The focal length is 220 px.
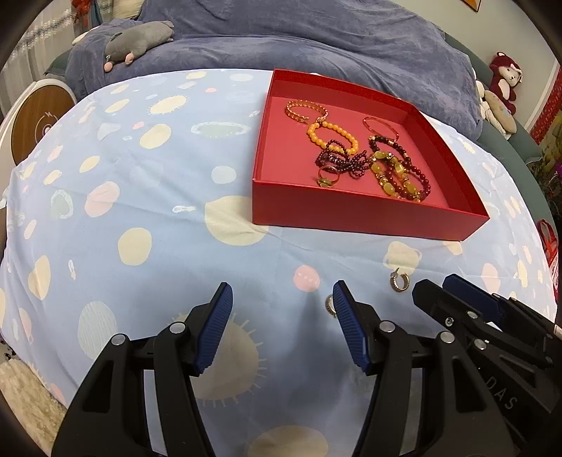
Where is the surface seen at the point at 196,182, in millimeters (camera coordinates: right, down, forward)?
(-77, -42, 184)

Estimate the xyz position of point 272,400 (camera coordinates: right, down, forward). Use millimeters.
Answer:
(-6, 107, 103)

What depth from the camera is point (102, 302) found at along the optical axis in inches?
4.56

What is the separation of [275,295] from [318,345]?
4.5 cm

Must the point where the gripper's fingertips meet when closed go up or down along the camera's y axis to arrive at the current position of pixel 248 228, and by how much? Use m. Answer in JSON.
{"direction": "up", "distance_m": 0.035}

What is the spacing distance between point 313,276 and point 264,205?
61 mm

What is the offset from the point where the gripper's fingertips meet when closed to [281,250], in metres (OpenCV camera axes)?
(0.000, -0.018, 0.028)

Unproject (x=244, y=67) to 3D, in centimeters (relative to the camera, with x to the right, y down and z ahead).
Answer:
(-14.1, -61.1, 65.0)

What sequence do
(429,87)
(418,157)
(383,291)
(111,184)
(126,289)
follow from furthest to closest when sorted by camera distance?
(429,87), (418,157), (111,184), (383,291), (126,289)

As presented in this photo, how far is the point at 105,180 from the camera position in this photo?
17.4 centimetres

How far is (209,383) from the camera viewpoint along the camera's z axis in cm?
10.4

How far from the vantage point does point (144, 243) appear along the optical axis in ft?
0.481

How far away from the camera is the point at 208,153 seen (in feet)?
0.675

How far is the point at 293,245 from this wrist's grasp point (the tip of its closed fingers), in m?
0.039

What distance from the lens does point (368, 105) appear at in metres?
0.289

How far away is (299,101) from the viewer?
0.909 feet

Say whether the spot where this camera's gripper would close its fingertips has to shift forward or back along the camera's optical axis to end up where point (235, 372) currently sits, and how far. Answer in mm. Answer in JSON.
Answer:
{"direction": "back", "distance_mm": 20}

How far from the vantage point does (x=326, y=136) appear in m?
0.246

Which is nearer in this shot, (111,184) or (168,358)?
(168,358)

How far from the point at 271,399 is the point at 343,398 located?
4.8 cm

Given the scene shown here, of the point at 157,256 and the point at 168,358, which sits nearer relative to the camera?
the point at 168,358

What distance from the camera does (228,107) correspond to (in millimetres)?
262

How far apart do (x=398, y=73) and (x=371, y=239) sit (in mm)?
1061

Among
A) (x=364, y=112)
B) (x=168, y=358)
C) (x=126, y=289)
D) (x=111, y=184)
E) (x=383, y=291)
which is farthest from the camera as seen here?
(x=364, y=112)

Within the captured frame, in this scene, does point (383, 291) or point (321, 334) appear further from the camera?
point (383, 291)

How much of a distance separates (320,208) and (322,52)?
0.921 meters

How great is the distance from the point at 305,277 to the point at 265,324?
1.74 inches
